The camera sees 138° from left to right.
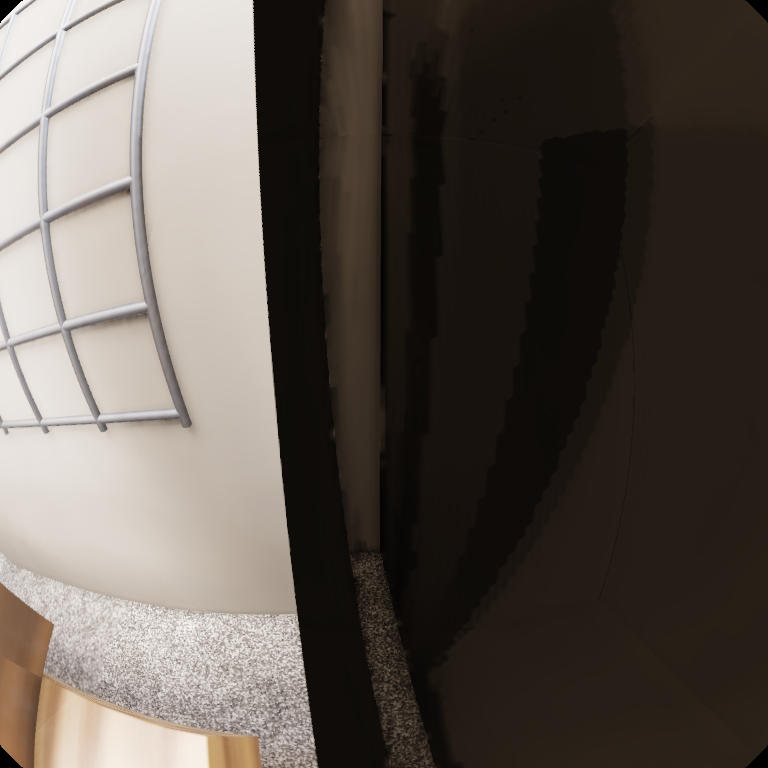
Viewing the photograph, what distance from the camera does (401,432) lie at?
46.7cm

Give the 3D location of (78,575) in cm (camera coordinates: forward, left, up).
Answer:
(53.5, 97.1, -60.9)

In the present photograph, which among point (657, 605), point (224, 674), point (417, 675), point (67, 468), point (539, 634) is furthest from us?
point (224, 674)

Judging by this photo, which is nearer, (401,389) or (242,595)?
(401,389)

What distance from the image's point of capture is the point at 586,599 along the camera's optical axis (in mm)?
98

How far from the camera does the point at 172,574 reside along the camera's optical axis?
1.799ft

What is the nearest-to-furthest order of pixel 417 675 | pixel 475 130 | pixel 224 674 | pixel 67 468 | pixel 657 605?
pixel 657 605 → pixel 475 130 → pixel 67 468 → pixel 417 675 → pixel 224 674

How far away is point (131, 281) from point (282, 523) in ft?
1.440

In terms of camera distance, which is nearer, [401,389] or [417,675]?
[401,389]

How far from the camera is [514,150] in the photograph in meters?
0.123

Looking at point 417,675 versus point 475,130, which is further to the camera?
point 417,675

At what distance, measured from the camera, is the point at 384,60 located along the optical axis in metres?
0.316

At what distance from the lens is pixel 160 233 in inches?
9.90

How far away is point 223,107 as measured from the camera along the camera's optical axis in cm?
20.1

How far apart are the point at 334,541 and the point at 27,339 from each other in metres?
0.530

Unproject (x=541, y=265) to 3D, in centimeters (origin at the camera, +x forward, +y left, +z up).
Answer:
(12.6, -7.2, 5.4)

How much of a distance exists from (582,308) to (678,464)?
2.70 inches

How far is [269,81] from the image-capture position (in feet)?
0.044

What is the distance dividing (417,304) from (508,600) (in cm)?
28.5

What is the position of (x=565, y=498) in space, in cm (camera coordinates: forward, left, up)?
(12.1, -8.2, -5.2)

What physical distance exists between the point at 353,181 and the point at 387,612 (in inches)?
40.22

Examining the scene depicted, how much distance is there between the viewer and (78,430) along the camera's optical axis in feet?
1.090

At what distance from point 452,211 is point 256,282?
209 millimetres
